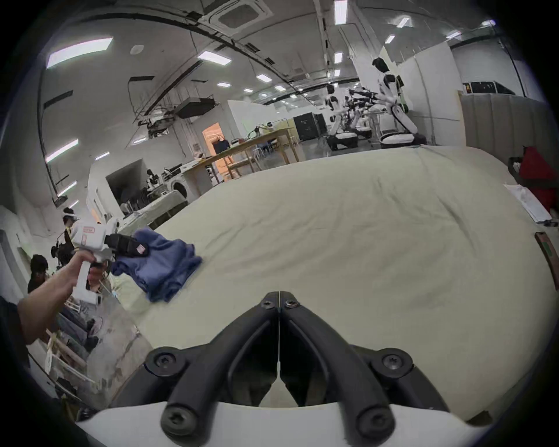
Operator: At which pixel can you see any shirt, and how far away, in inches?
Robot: [164, 266], 13 inches
